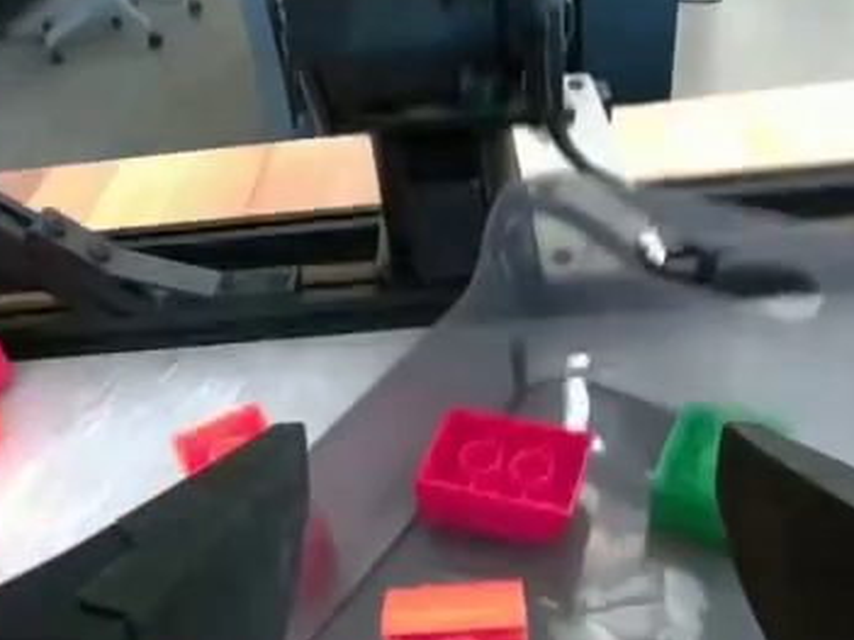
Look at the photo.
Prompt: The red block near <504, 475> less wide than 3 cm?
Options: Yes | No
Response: No

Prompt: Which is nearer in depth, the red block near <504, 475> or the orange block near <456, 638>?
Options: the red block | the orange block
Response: the orange block

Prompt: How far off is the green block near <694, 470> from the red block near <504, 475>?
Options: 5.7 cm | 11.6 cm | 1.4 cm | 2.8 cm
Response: 5.7 cm

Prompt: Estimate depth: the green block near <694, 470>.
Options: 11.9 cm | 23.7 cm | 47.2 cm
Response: 23.7 cm

